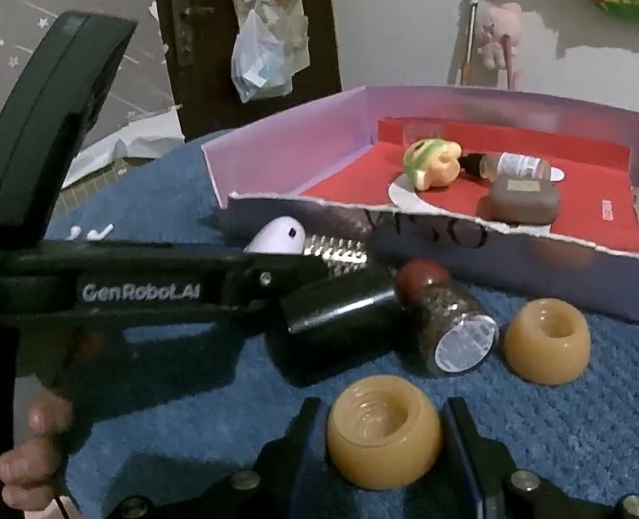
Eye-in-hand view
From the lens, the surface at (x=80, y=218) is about 442 mm away.
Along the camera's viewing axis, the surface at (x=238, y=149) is 273 mm out.
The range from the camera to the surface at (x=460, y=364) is 134 mm.
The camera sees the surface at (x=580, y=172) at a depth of 272 mm.
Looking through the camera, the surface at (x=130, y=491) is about 117 mm away.
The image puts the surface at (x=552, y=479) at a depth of 89 mm.
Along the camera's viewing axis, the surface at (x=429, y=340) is 131 mm out.
